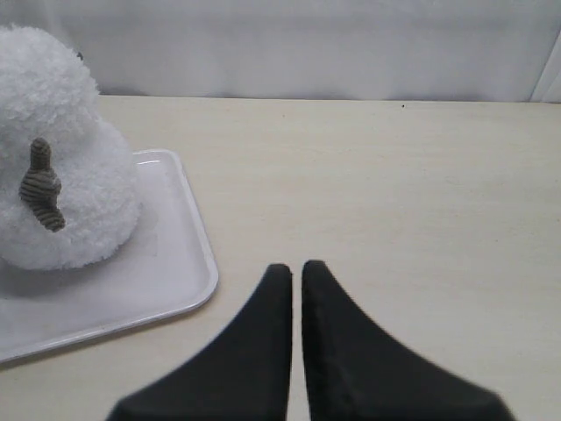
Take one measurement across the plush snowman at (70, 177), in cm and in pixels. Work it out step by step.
True size: about 17.0 cm
Endpoints: (70, 49), (70, 267)
Size in the image = 267 - 49 = 218 px
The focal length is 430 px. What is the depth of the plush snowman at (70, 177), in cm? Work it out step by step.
Distance = focal length * true size / size in the image = 430 * 17.0 / 218 = 33.5 cm
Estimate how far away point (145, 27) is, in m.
0.64
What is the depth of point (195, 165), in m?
0.52
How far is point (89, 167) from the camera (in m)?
0.34
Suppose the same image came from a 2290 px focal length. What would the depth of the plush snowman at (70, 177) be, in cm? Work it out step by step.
Distance = focal length * true size / size in the image = 2290 * 17.0 / 218 = 178.6 cm
